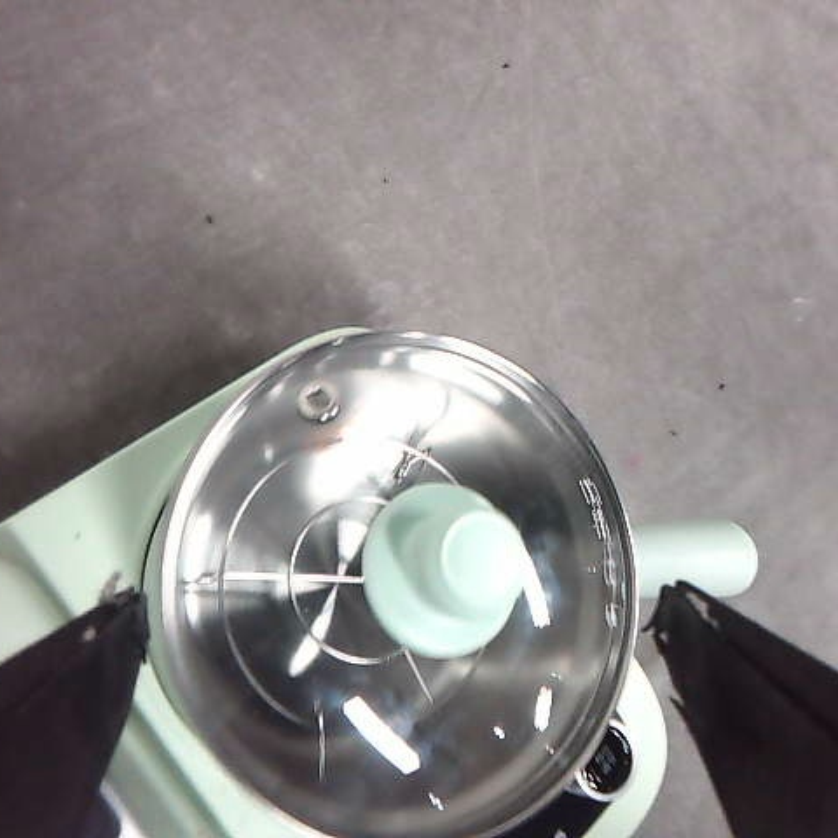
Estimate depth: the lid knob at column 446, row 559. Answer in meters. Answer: About 0.207 m from the camera.
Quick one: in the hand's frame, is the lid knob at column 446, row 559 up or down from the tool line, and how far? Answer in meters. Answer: It's 0.036 m down.
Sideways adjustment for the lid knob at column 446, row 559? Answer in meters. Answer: Approximately 0.009 m right.
